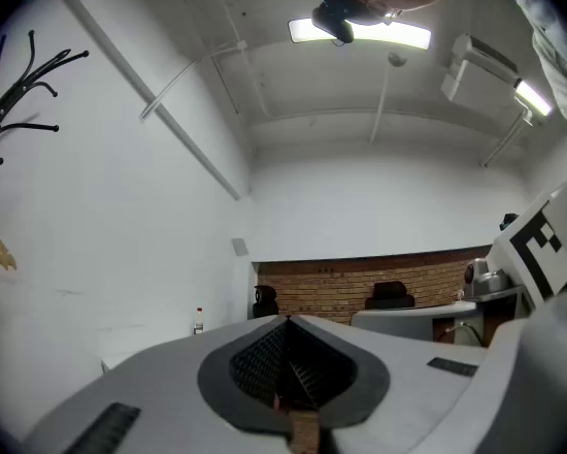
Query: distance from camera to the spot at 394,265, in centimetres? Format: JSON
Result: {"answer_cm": 156.4}
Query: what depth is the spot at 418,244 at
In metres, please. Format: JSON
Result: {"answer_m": 1.459}
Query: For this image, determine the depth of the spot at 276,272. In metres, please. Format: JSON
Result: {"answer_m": 1.864}
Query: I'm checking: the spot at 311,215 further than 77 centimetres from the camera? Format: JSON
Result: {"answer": true}
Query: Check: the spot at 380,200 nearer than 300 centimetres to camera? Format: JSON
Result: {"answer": true}
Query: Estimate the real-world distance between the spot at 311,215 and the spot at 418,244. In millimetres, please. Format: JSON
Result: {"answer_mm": 1325}
